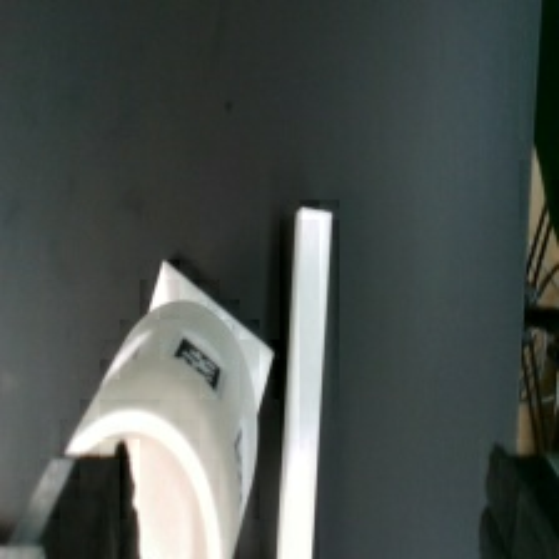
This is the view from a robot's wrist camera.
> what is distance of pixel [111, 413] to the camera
135 millimetres.
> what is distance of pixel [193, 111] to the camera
282 millimetres.
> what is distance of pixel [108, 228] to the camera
278 millimetres.
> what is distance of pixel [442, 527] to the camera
301 millimetres.
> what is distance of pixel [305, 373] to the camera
260 millimetres.
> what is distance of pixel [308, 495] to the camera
261 millimetres.
